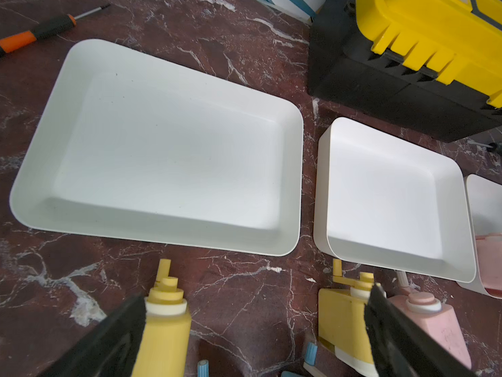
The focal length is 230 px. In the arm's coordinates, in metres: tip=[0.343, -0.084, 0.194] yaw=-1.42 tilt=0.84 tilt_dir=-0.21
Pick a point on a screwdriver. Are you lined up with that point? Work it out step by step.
Screwdriver: pixel (64, 22)
Where the gripper would land, going straight down: (195, 270)
Error right in the image: about -0.169 m
Error up in the image: about 0.259 m
Image right, in the arm's axes = (cos(yaw), sin(yaw)) = (cos(-1.42), sin(-1.42)) = (0.150, -0.989)
Image up, in the arm's axes = (-sin(yaw), cos(yaw)) = (0.989, 0.150)
Move = error right * image right + error up * image up = -0.169 * (0.150, -0.989) + 0.259 * (0.989, 0.150) = (0.231, 0.206) m
New position = tip + move = (0.343, -0.084) + (0.231, 0.206) = (0.574, 0.122) m
Distance to move = sqrt(0.231^2 + 0.206^2) = 0.310 m
Lined up (within 0.02 m)? 0.310 >= 0.02, so no
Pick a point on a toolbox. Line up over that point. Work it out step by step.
Toolbox: pixel (446, 53)
Where the gripper would land, going straight down: (195, 270)
Error right in the image: about 0.238 m
Error up in the image: about 0.217 m
Image right, in the arm's axes = (cos(yaw), sin(yaw)) = (cos(-1.42), sin(-1.42)) = (0.150, -0.989)
Image up, in the arm's axes = (-sin(yaw), cos(yaw)) = (0.989, 0.150)
Move = error right * image right + error up * image up = 0.238 * (0.150, -0.989) + 0.217 * (0.989, 0.150) = (0.250, -0.203) m
New position = tip + move = (0.343, -0.084) + (0.250, -0.203) = (0.593, -0.287) m
Distance to move = sqrt(0.250^2 + (-0.203)^2) = 0.322 m
Lined up before moving (within 0.02 m)? 0.322 >= 0.02, so no
